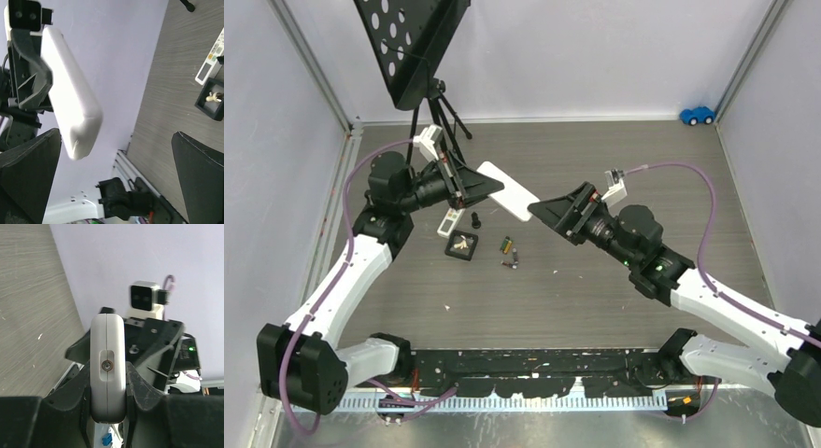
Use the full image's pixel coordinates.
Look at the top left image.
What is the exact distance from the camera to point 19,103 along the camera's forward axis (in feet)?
0.79

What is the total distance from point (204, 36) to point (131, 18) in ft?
1.16

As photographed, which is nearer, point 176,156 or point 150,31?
point 176,156

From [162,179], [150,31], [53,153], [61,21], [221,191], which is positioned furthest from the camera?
[150,31]

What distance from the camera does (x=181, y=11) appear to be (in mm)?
608

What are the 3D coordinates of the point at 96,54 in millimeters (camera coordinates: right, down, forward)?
(-55, -213, 749)

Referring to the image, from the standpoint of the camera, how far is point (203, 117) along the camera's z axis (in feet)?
1.43

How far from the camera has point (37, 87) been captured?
0.22 m

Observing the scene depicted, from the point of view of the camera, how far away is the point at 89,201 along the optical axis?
0.48 m

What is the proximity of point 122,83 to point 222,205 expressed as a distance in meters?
0.74

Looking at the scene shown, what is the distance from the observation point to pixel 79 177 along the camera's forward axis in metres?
0.82

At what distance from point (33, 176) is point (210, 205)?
8.6 centimetres

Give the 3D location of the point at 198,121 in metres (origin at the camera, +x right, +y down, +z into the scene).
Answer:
(0.196, 0.023, 0.444)

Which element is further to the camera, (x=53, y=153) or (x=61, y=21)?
(x=61, y=21)

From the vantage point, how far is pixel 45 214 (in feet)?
1.50

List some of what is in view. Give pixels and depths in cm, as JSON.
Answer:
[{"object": "remote", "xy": [223, 44], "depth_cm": 39.6}]

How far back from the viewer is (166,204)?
0.48 m

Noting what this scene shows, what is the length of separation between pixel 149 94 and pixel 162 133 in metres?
0.17
